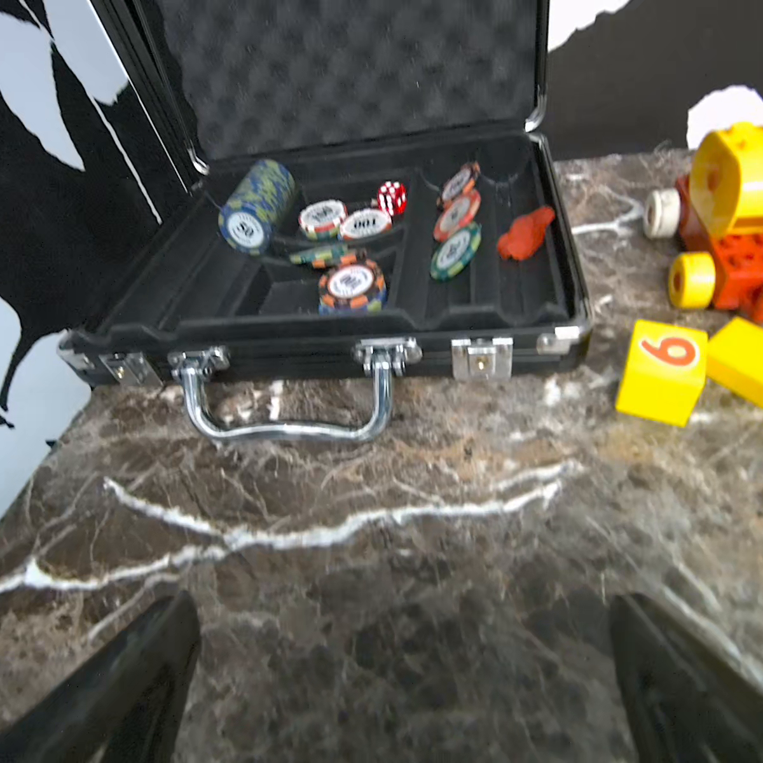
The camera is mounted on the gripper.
What's the approach-axis offset to the open black case near (329, 357) from the fingertips? Round it.
Roughly 13 centimetres.

You're trying to reach the open black case near (329, 357). Move left or right?
Left.

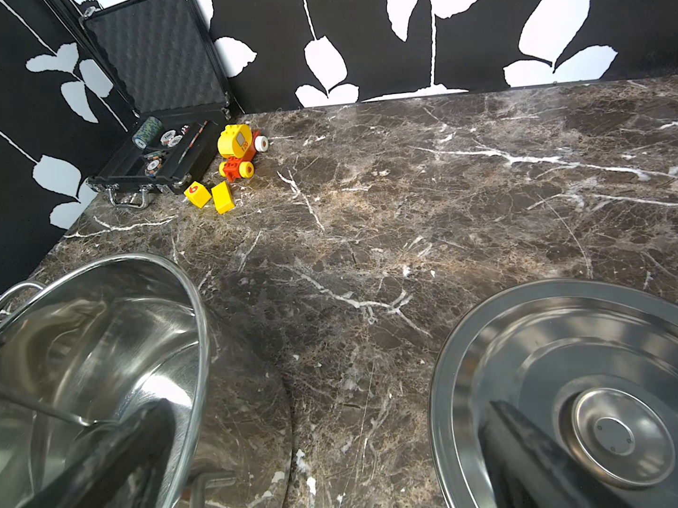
What's the approach-axis offset to the flat lid near (608, 372) from the fingertips? Round it.
Roughly 12 centimetres.

You're trying to reach the flat lid near (608, 372). Move left or right?
Right.

